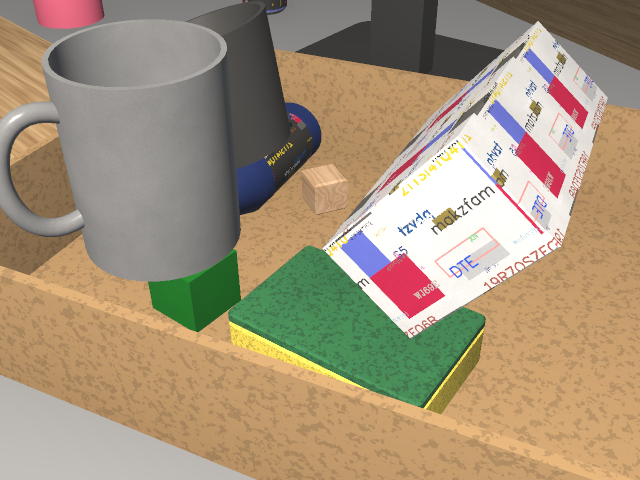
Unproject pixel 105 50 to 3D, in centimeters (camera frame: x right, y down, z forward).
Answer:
(-11.4, -10.0, 38.2)

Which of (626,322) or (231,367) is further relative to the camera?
(626,322)

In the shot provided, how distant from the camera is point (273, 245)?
465 millimetres

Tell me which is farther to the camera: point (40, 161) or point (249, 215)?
point (249, 215)

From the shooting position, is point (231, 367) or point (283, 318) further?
point (283, 318)

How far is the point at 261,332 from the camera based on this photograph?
13.97 inches

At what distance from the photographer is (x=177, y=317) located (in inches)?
15.86

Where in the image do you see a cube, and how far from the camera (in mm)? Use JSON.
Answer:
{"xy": [324, 189], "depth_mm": 483}

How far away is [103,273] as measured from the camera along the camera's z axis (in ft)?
1.454

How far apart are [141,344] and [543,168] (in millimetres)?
191

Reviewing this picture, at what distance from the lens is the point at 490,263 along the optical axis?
306 millimetres

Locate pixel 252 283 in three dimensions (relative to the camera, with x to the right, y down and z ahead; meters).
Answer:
(-0.041, 0.026, 0.434)

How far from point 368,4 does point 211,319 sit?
59.3cm

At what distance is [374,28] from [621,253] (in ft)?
1.082

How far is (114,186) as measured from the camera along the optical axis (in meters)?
0.344

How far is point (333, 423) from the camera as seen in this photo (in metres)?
0.278

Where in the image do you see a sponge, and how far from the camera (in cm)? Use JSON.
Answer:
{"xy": [354, 334], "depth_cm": 35.0}

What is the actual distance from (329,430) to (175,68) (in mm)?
220

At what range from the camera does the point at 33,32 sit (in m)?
0.809
